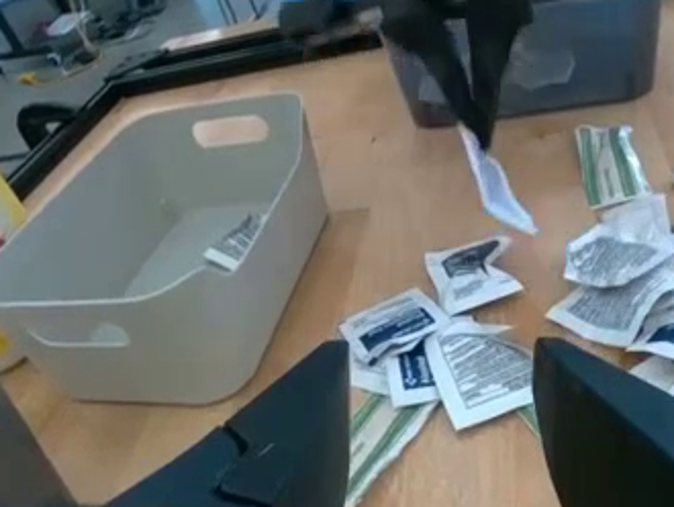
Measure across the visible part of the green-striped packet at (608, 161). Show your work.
Physical size ≈ 3.4 cm
Edge pixels: (582, 170), (635, 153)
Size in the image = √((635 - 582)² + (170 - 153)²) = 56 px
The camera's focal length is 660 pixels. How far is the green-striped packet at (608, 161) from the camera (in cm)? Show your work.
Depth = focal length × physical size / size in the image = 660 × 3.4 / 56 = 40.1 cm
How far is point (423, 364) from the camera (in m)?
0.31
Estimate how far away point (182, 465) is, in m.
0.07
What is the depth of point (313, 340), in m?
0.35
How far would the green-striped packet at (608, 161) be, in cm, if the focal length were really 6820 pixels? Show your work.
Depth = focal length × physical size / size in the image = 6820 × 3.4 / 56 = 414.1 cm
